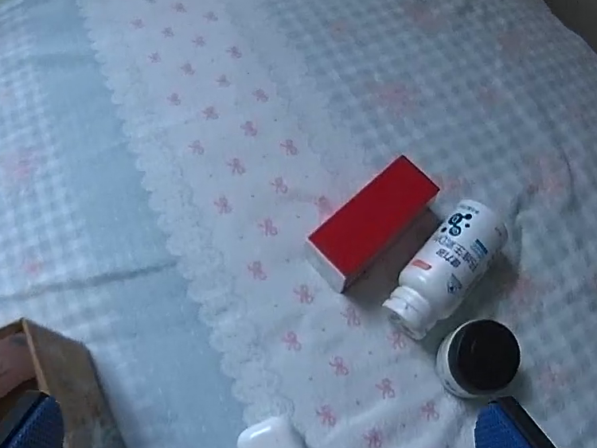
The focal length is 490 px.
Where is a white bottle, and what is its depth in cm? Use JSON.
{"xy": [437, 279], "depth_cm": 31.7}
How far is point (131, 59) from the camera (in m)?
0.441
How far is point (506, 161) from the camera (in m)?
0.384
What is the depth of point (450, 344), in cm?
31.4
